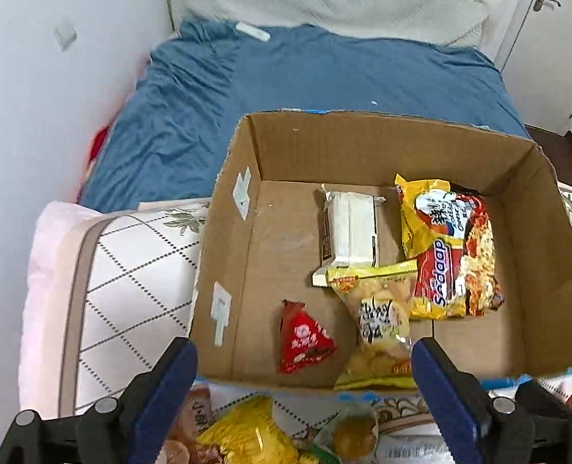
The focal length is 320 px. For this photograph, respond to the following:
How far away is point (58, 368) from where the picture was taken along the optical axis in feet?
0.835

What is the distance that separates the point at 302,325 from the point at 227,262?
86 mm

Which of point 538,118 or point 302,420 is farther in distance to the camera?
point 538,118

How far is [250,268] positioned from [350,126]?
17.7cm

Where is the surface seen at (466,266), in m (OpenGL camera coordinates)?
(0.172, -0.031, -0.266)

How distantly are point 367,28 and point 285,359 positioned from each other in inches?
56.26

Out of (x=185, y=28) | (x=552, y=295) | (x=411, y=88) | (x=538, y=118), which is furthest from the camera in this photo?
(x=538, y=118)

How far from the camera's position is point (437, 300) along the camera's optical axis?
0.264 m

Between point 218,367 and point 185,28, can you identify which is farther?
point 185,28

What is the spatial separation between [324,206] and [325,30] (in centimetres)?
120.1

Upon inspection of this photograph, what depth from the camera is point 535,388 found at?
0.098m

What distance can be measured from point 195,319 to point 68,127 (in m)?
0.805

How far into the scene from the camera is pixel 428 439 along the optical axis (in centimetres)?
23.4

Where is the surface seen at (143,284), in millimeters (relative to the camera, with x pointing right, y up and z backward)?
(-149, -53, -303)

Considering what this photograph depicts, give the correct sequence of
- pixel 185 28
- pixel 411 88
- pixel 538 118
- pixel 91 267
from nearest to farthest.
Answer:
pixel 91 267 → pixel 411 88 → pixel 185 28 → pixel 538 118

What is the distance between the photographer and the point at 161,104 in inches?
36.00

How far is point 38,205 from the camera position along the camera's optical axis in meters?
0.604

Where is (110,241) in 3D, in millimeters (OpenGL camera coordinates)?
(-195, -7, -312)

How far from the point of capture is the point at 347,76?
3.322 feet

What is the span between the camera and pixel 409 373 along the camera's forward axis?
0.735 ft

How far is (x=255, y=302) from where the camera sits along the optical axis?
1.010 ft

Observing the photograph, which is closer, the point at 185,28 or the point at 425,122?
the point at 425,122

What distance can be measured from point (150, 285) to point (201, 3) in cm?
137.2
